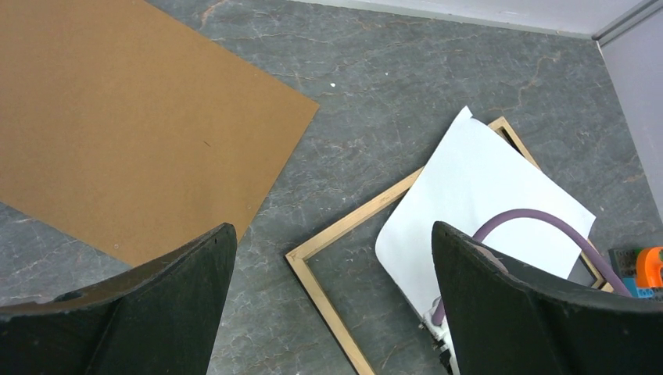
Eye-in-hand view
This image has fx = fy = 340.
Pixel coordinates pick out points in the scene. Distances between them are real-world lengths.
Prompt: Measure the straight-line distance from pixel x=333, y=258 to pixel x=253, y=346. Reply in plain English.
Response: A straight line from pixel x=333, y=258 to pixel x=253, y=346 would be 14.2 centimeters long.

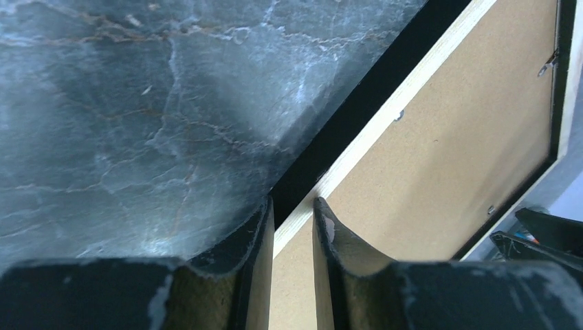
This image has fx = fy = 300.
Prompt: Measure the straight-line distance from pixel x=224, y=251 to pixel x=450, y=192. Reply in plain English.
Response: A straight line from pixel x=224, y=251 to pixel x=450, y=192 would be 25.8 centimeters long.

